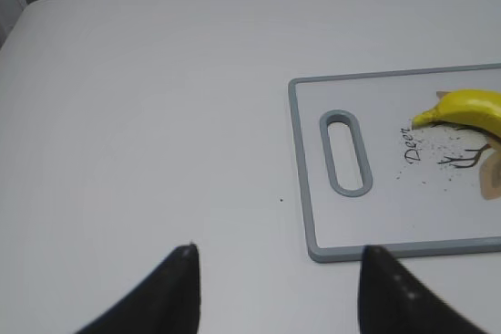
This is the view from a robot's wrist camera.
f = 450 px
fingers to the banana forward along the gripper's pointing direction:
32.5cm
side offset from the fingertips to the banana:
right by 20.9cm
